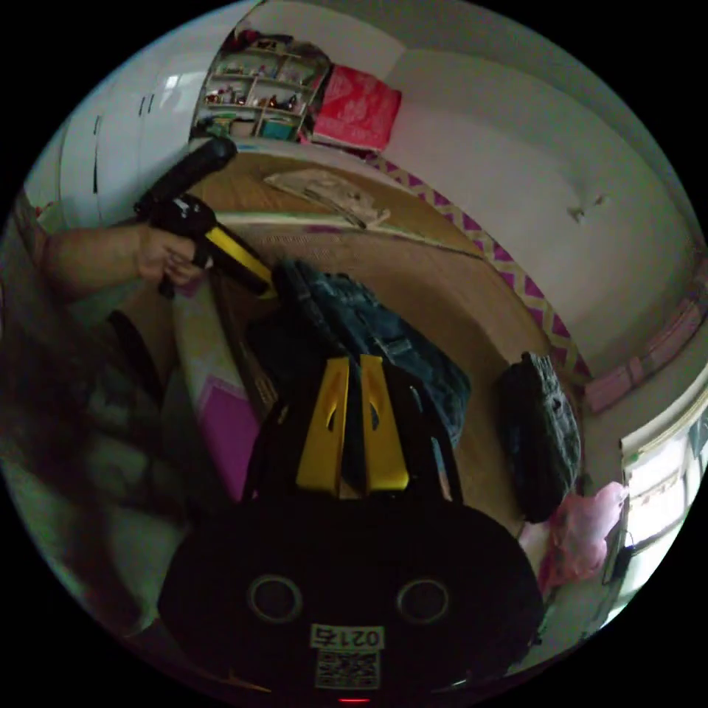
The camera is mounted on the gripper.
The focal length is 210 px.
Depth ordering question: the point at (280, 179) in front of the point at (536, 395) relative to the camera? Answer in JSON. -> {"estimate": false}
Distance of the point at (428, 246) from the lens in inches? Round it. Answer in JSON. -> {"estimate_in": 40}
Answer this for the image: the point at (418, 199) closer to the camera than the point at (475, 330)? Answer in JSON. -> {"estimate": false}
